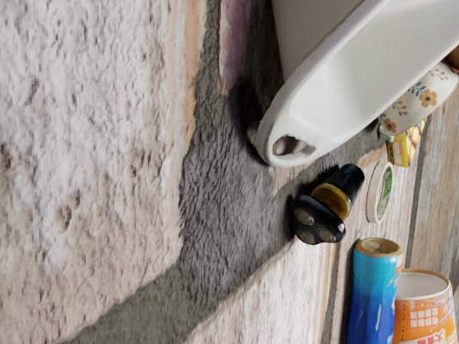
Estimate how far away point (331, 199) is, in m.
0.807
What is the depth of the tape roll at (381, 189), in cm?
109.5
